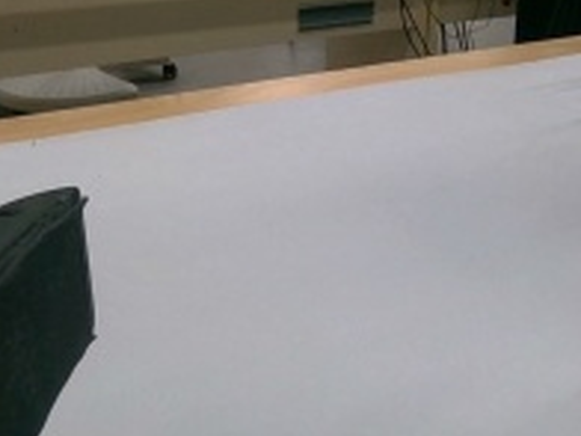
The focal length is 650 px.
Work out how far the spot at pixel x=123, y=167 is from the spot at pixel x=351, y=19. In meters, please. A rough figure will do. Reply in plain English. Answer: roughly 1.32m
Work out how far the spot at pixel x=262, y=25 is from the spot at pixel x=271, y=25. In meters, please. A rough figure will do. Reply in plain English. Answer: roughly 0.02m
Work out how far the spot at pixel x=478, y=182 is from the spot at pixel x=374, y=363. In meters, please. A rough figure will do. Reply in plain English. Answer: roughly 0.16m
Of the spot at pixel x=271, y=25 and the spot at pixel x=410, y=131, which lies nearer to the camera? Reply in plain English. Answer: The nearer one is the spot at pixel x=410, y=131.
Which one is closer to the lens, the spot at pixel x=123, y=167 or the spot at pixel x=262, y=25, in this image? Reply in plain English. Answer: It's the spot at pixel x=123, y=167.
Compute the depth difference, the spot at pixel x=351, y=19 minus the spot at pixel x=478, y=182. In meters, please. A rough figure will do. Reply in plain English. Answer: My estimate is 1.23m.
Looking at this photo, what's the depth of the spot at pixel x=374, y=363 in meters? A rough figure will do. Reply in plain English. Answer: 0.24m.
